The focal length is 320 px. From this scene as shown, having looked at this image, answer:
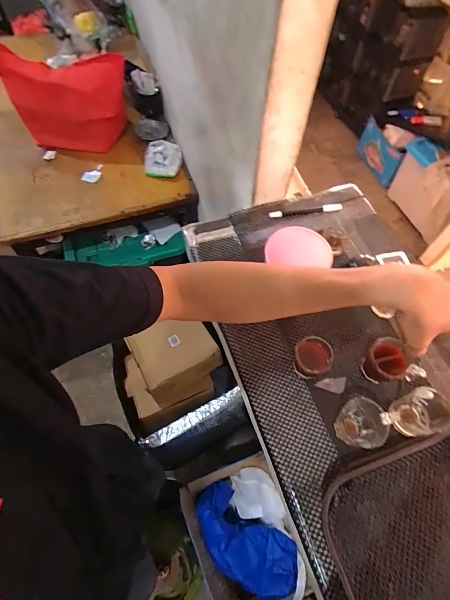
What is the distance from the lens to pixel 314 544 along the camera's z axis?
38.2 cm

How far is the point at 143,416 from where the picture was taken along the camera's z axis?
1029 mm

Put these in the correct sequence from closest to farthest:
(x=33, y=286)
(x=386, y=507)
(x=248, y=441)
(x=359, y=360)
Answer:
(x=33, y=286)
(x=386, y=507)
(x=359, y=360)
(x=248, y=441)

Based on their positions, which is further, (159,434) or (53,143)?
(53,143)

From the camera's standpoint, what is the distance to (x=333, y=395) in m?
0.466

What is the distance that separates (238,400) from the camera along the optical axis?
1039 millimetres

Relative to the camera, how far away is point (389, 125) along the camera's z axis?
6.051 ft

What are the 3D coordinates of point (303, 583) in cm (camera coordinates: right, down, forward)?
(22.8, 82.9, 92.7)

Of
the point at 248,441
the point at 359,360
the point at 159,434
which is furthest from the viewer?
the point at 248,441

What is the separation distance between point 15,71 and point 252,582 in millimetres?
1612

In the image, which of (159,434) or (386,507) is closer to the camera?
(386,507)

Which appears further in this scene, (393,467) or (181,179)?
(181,179)

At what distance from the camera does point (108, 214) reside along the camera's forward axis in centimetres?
94.8

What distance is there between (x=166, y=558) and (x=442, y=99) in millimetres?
2516

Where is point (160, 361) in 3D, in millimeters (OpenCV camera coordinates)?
(-204, 196, 1028)

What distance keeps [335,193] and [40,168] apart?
884 millimetres

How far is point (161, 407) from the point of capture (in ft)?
3.428

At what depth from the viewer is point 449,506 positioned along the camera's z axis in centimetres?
37.5

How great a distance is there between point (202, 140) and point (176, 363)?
2.194 feet

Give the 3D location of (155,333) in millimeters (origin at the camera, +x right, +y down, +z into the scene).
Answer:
(-232, 113, 1084)

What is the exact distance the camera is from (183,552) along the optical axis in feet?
3.220

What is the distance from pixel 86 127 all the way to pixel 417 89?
1923 millimetres

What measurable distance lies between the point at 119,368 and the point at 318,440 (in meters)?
0.839
